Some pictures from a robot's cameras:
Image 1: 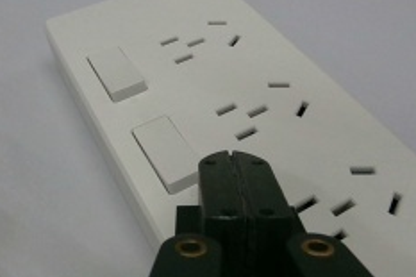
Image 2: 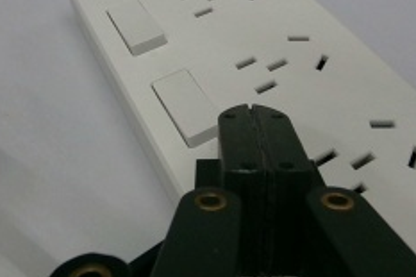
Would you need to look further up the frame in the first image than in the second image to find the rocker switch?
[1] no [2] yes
1
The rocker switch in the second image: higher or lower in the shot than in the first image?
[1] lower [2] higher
2
